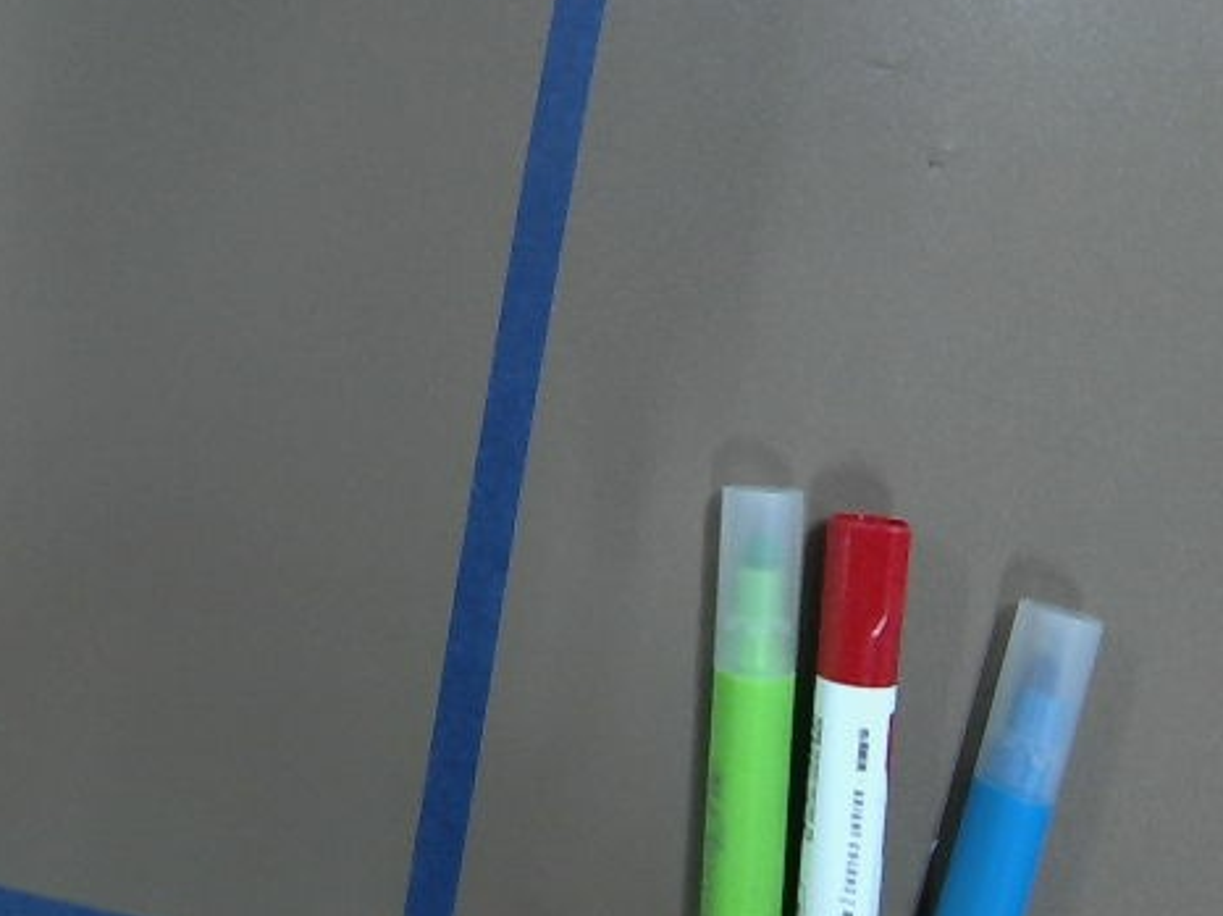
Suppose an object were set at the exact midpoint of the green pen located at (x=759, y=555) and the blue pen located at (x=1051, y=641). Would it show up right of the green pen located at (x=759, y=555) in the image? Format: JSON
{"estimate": "yes"}
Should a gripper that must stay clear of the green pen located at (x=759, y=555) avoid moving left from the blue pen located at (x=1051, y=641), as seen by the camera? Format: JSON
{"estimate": "yes"}
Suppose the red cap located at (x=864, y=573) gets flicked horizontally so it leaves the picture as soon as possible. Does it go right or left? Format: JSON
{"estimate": "right"}
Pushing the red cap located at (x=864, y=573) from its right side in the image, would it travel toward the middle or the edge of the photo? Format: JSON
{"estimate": "the middle"}
